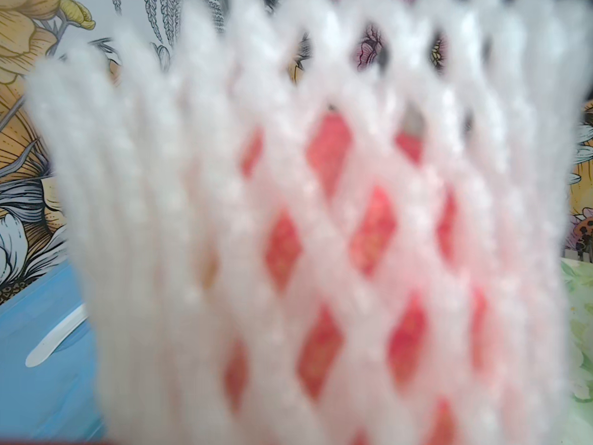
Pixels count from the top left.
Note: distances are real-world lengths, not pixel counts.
[request] how far the spot at pixel (76, 353) from the spot at pixel (574, 191)
[reply] The distance separating the spot at pixel (76, 353) and the spot at pixel (574, 191) is roughly 766 mm.
[request] What's the z-distance of the spot at pixel (43, 188) from the camera?
[reply] The camera sees the spot at pixel (43, 188) at a depth of 539 mm.
[request] the depth at the spot at pixel (574, 191)?
[reply] The spot at pixel (574, 191) has a depth from the camera of 532 mm.
[request] For the spot at pixel (71, 385) and the spot at pixel (60, 20), which is farther from the camera?
[reply] Depth comparison of the spot at pixel (71, 385) and the spot at pixel (60, 20): the farther is the spot at pixel (60, 20).
[request] For this image, determine the depth of the spot at pixel (43, 351).
[reply] The camera depth at the spot at pixel (43, 351) is 385 mm.
